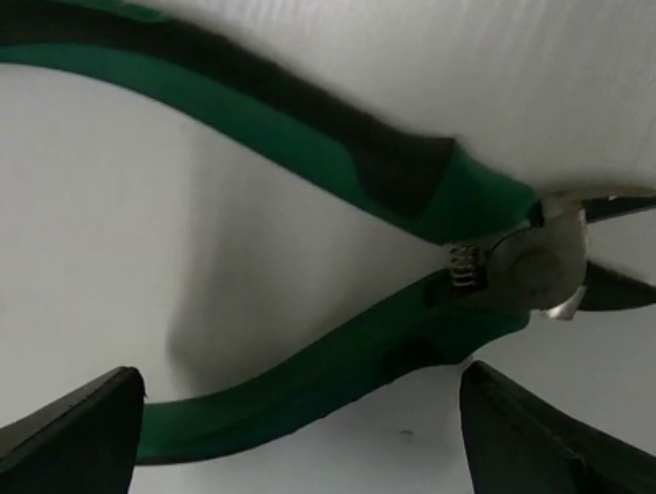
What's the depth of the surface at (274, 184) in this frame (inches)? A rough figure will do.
5 inches

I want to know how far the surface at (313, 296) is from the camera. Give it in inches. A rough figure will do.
6 inches

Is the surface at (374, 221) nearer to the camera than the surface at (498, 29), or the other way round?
the surface at (498, 29)

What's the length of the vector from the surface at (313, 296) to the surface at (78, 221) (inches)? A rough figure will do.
2 inches

